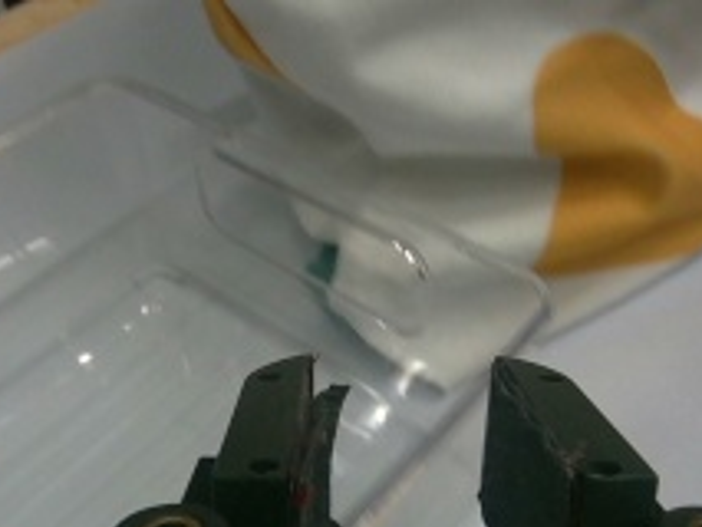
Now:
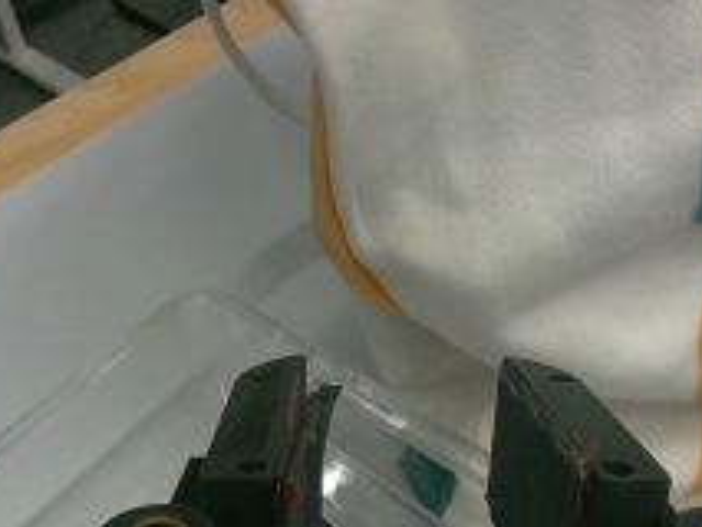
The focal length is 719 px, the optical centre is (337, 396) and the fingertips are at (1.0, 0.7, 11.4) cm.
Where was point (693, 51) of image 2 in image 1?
out of view
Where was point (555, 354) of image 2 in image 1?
[404, 93]
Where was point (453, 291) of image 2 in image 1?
[305, 22]
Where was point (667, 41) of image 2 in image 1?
out of view
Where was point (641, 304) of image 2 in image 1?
[480, 56]
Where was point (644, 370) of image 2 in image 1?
[482, 112]
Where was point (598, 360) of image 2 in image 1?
[439, 101]
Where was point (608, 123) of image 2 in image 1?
out of view
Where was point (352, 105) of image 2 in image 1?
out of view
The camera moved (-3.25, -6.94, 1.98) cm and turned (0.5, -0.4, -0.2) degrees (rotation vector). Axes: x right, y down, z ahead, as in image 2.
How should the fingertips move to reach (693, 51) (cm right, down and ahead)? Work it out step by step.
Match in image 1: out of view, so can't triangulate
Depth ~ 13.4 cm
Right of the camera = (x - centre x) * depth / focal length = (693 - 337) * 13.4 / 719 = 6.6 cm
Down from the camera = (y - centre y) * depth / focal length = (51 - 396) * 13.4 / 719 = -6.4 cm
Offset = (right, down, depth) - fingertips = (6.6, -6.4, 13.4) - (1.0, 0.7, 11.4) = (5.6, -7.1, 2.0) cm
Is that point where the fingertips would close? no
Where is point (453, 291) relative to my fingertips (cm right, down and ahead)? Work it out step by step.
Match in image 1: (305, 22)
Lens distortion: small
With the camera's turn undone = (305, 22) rotated by (-0.5, 0.4, 0.2) degrees = (311, 30)
Disparity in y = 30 - 291 = -261 px
Pixels from centre = 30 - 396 = -366 px
Depth = (focal length * move down - pixels from centre * move ahead) / disparity = (719 * (-6.94) - (-366) * 1.98) / (-261) = (-4989.86 - (-724.68)) / (-261) = -4265.18 / (-261) = 16.3 cm
Right of the camera = (x - centre x) * depth / focal length = (453 - 337) * 16.3 / 719 = 2.6 cm
Down from the camera = (y - centre y) * depth / focal length = (291 - 396) * 16.3 / 719 = -2.4 cm
Offset = (right, down, depth) - fingertips = (2.6, -2.4, 16.3) - (1.0, 0.7, 11.4) = (1.6, -3.1, 4.9) cm
Is that point where the fingertips would close? no
